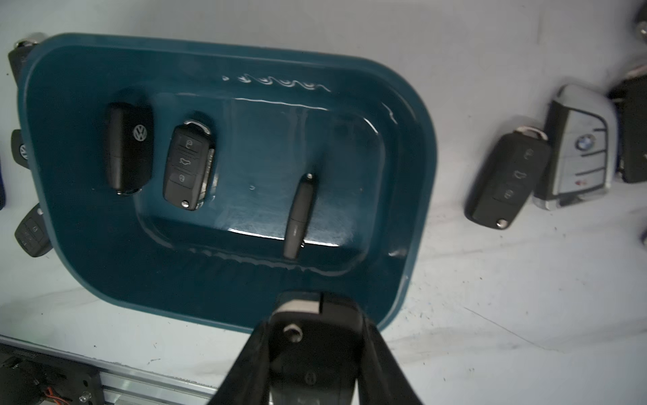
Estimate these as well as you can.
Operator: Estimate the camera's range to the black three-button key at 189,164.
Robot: I'd estimate 6.9 inches.
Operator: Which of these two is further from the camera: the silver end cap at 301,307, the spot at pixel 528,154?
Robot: Probably the spot at pixel 528,154.
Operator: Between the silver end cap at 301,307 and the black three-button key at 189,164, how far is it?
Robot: roughly 5.9 inches
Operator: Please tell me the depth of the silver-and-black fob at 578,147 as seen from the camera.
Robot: The depth is 5.9 inches.
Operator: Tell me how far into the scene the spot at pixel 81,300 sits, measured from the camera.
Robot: It's roughly 10.2 inches from the lens.
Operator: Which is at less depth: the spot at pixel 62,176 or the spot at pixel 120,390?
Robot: the spot at pixel 62,176
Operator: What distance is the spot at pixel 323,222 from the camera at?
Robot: I'd estimate 7.6 inches.
